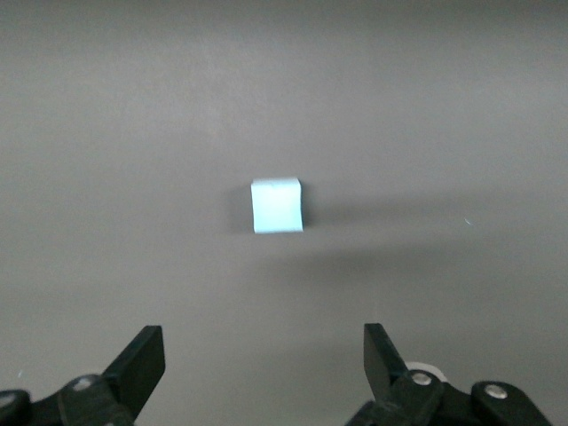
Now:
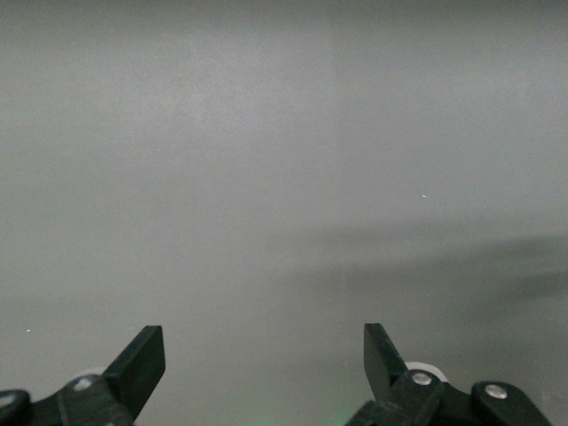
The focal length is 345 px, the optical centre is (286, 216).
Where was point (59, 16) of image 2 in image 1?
[48, 16]
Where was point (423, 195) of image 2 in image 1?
[467, 220]
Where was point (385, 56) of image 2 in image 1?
[430, 64]
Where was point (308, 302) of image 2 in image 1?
[337, 337]
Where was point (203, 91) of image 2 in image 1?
[220, 105]
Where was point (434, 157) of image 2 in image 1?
[481, 178]
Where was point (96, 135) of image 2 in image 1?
[95, 155]
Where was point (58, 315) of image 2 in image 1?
[54, 356]
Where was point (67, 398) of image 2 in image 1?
on the gripper
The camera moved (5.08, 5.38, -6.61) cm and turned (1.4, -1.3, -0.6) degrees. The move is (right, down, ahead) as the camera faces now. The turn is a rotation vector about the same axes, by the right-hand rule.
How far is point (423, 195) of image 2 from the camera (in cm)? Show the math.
Match in image 1: (467, 220)
Lens distortion: small
Corrected for the turn = (467, 220) rotated by (-1.4, 1.3, 0.6) degrees = (477, 230)
Shift in x = 477 - 423 = 54 px
Pixels from centre = 477 - 286 = 191 px
Depth = (focal length * move right - pixels from centre * move ahead) / shift = (345 * 5.08 - 191 * (-6.61)) / 54 = (1752.6 - (-1262.51)) / 54 = 3015.11 / 54 = 55.8 cm
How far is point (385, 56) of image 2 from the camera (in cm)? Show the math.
Match in image 1: (430, 64)
Lens distortion: small
Corrected for the turn = (430, 64) rotated by (-1.4, 1.3, 0.6) degrees = (439, 74)
Shift in x = 439 - 385 = 54 px
Pixels from centre = 439 - 286 = 153 px
Depth = (focal length * move right - pixels from centre * move ahead) / shift = (345 * 5.08 - 153 * (-6.61)) / 54 = (1752.6 - (-1011.33)) / 54 = 2763.93 / 54 = 51.2 cm
